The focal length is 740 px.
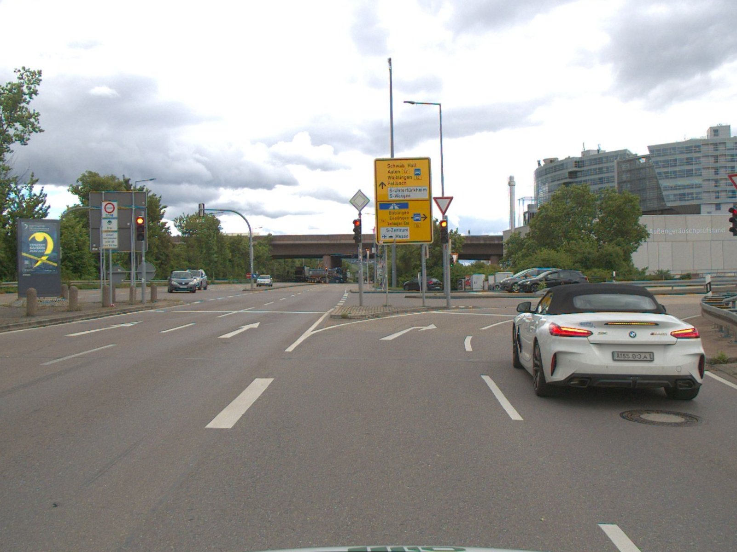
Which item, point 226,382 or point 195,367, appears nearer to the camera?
point 226,382

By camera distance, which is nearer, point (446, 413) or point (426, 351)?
point (446, 413)

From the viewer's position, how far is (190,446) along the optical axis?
6.27 metres

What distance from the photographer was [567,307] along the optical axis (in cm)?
898

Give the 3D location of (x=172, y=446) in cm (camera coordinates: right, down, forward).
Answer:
(-165, 137, 624)

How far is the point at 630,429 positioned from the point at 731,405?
2051 millimetres

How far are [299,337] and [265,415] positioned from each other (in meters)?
8.40

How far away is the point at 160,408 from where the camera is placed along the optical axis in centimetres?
797

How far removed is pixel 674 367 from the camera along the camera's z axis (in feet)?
25.7

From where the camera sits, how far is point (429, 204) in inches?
1154

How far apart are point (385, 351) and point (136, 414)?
20.8 ft

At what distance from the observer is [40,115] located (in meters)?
48.0

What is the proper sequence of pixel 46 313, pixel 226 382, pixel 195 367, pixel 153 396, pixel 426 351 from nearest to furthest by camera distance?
1. pixel 153 396
2. pixel 226 382
3. pixel 195 367
4. pixel 426 351
5. pixel 46 313

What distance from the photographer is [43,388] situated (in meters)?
9.17

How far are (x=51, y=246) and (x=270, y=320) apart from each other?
32.4 feet

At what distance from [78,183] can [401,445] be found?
67273 mm

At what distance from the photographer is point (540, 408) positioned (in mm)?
8212

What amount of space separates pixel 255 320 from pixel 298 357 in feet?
31.2

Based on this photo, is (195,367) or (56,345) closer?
(195,367)

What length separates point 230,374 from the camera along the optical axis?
33.7 ft

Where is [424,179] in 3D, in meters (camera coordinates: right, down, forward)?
(2.23, -3.66, 29.40)

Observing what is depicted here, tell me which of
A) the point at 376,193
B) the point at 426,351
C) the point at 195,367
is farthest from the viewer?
the point at 376,193

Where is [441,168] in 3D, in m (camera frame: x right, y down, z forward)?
(4.51, -6.32, 45.64)
